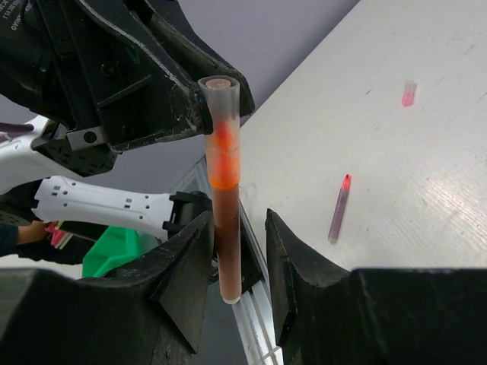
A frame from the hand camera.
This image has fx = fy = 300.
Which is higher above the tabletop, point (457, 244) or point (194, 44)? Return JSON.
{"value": "point (194, 44)"}

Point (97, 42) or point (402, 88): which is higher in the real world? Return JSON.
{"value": "point (97, 42)"}

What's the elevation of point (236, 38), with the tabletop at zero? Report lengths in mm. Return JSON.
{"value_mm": 138}

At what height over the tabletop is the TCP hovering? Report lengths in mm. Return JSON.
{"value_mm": 285}

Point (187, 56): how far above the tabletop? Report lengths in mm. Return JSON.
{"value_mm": 348}

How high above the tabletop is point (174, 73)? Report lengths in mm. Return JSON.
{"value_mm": 352}

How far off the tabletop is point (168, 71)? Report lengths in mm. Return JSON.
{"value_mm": 353}

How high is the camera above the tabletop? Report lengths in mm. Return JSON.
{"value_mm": 381}

